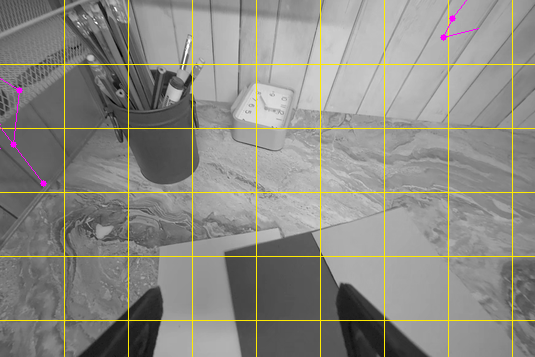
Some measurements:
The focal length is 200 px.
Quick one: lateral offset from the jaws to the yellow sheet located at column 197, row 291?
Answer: 5.6 cm to the left
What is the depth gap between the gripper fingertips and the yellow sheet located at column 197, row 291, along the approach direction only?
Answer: 8.0 cm
